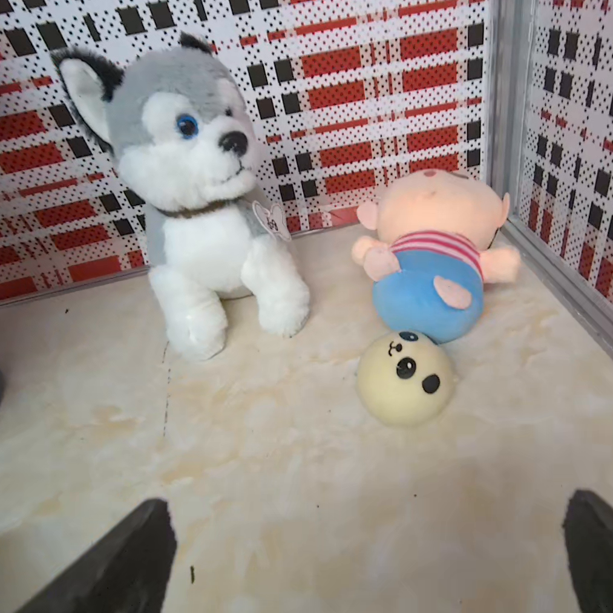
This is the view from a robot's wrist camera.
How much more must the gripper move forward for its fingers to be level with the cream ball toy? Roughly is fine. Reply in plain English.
About 0.16 m along the axis.
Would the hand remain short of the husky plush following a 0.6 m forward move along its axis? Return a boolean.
false
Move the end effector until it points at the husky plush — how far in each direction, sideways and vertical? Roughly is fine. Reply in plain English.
I'd say 0.14 m left and 0.07 m up.
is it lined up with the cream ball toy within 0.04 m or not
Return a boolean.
false
